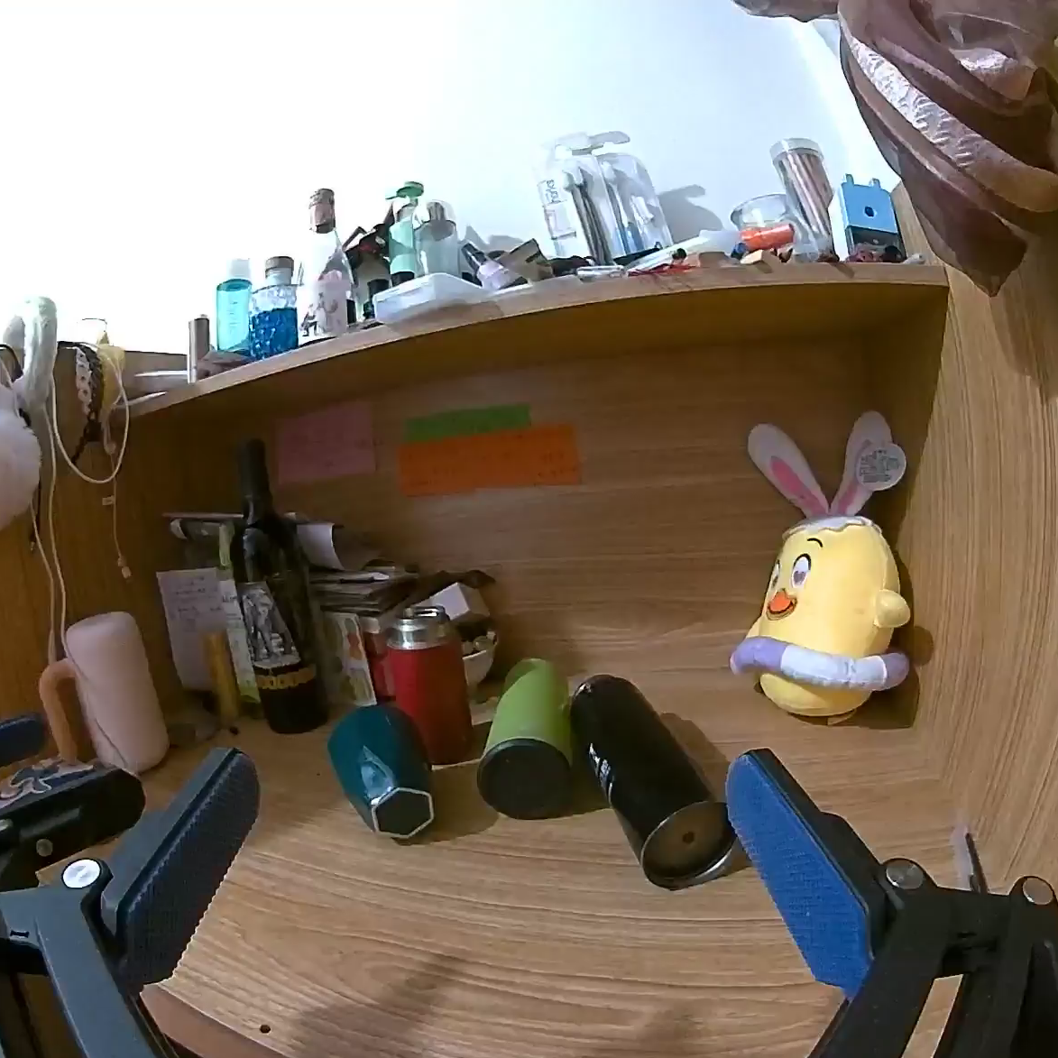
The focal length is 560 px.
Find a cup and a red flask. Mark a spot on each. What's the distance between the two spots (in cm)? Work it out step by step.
Cup: at (377, 755), depth ~ 36.8 cm
Red flask: at (422, 645), depth ~ 44.1 cm
Difference in the image plane ~ 7.5 cm
Depth difference = 44.1 - 36.8 = 7.3 cm
Straight-line distance = sqrt(difference in the image plane**2 + depth difference**2) = sqrt(7.5**2 + 7.3**2) = 10.5 cm
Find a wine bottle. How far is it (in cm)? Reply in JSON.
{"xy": [272, 584], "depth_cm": 50.4}
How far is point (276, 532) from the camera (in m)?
0.512
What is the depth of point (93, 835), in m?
0.114
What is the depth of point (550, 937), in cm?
26.1
